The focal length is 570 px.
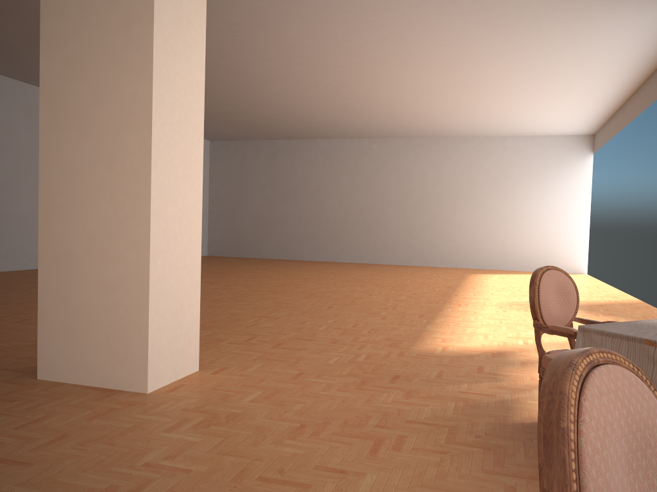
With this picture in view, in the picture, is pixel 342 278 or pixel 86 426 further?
pixel 342 278

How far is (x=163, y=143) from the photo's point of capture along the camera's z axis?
377 cm

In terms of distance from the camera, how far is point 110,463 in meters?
2.63

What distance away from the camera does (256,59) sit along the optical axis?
9.87 meters

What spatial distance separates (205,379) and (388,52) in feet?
22.6

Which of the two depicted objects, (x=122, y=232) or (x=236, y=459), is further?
(x=122, y=232)

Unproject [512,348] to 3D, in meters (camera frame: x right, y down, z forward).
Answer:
(1.80, 0.93, 5.55)

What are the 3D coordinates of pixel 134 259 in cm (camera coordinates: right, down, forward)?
(-126, 4, 371)

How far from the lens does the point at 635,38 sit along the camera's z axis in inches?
325

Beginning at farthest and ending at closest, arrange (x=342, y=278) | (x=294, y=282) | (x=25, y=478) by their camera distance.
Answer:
(x=342, y=278)
(x=294, y=282)
(x=25, y=478)

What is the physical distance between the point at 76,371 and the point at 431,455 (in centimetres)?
247

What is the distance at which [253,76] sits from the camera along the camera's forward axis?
11.0m

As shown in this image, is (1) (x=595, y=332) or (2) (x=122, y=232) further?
(2) (x=122, y=232)

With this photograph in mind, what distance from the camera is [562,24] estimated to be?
7773mm

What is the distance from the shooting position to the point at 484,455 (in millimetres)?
2855

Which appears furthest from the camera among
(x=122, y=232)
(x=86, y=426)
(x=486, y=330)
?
(x=486, y=330)

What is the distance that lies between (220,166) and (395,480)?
59.2 feet

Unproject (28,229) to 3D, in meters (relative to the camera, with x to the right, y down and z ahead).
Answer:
(-6.51, -0.52, 12.36)

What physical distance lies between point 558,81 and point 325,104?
510 cm

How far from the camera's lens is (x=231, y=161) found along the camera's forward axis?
64.1ft

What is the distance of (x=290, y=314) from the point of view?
7.26m

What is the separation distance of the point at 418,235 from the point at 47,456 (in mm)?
15714

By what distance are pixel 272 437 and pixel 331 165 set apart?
15967 mm
